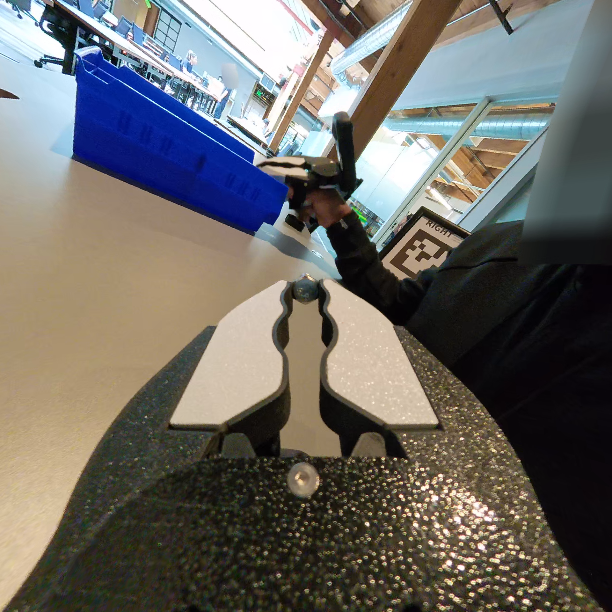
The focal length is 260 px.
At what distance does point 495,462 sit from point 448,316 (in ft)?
1.097

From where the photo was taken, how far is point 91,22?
2722 millimetres

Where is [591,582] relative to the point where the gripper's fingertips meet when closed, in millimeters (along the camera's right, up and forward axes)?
(205, -209, 41)

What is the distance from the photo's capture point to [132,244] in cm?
25.0

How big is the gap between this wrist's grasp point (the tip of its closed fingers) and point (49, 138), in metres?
0.405

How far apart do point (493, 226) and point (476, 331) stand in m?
0.178

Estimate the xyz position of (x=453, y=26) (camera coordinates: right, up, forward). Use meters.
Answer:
(1.994, 3.788, 3.481)

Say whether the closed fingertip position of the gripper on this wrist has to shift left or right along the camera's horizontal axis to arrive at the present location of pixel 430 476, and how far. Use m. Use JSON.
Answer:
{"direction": "right", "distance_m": 0.025}

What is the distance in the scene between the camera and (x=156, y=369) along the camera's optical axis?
167 millimetres

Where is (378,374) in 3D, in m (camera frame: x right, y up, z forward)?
(0.022, -0.021, 0.078)

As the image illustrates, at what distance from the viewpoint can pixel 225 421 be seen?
0.209 ft

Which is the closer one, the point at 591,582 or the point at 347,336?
the point at 347,336

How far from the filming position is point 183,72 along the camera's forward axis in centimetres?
477.6

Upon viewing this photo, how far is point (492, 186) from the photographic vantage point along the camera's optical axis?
2098 mm

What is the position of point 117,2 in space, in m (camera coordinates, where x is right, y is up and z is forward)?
(-3.229, 5.214, 4.405)

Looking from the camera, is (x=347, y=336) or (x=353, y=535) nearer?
(x=353, y=535)

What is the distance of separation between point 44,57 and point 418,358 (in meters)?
5.201

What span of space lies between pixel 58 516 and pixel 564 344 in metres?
0.370

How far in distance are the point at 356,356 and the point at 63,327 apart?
17.6 centimetres

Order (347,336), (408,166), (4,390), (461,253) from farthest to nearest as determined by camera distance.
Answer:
1. (408,166)
2. (461,253)
3. (4,390)
4. (347,336)

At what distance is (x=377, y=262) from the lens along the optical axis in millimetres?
525

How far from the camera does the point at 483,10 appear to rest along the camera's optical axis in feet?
9.933

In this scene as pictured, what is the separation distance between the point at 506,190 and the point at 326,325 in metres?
2.566

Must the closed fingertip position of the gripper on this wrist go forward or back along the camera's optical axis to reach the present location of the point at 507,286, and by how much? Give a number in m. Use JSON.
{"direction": "forward", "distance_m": 0.164}

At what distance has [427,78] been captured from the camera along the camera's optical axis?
11.905 ft

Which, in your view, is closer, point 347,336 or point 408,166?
point 347,336

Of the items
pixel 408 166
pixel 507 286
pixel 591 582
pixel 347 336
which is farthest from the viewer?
pixel 408 166
